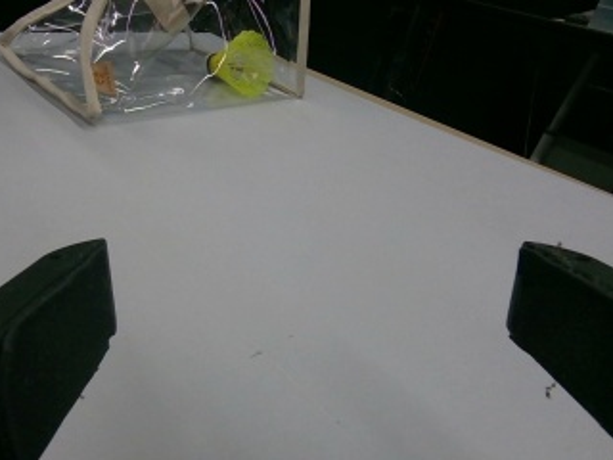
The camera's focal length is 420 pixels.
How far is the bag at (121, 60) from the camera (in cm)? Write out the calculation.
Real span ~ 30.0 cm
Endpoints: (6, 60), (305, 60)
Span in pixels = 305 - 6 = 299 px
Depth = focal length * real span / span in pixels = 420 * 30.0 / 299 = 42.1 cm
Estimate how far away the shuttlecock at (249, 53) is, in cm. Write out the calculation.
Real span ~ 6.3 cm
Endpoints: (229, 84), (262, 36)
Span in pixels = sqrt((262 - 229)**2 + (84 - 36)**2) = 58 px
Depth = focal length * real span / span in pixels = 420 * 6.3 / 58 = 45.6 cm
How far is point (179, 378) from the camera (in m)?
0.161
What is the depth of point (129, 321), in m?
0.180
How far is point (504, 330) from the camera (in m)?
0.211
